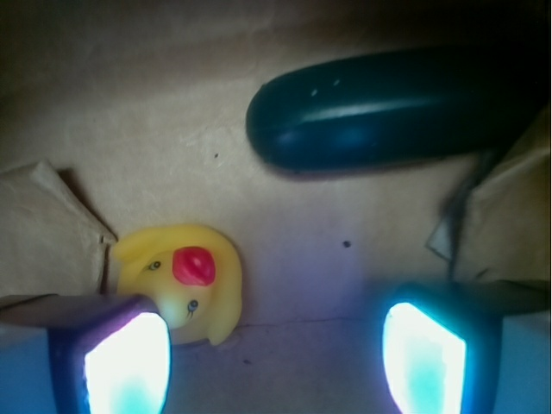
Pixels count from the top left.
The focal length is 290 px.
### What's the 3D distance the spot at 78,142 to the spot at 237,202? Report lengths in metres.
0.051 metres

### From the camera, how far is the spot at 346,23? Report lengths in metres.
0.073 metres

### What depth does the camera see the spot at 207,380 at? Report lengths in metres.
0.082 metres

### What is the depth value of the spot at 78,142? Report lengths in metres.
0.081 metres

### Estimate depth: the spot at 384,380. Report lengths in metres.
0.082 metres

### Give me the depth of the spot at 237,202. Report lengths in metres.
0.082 metres

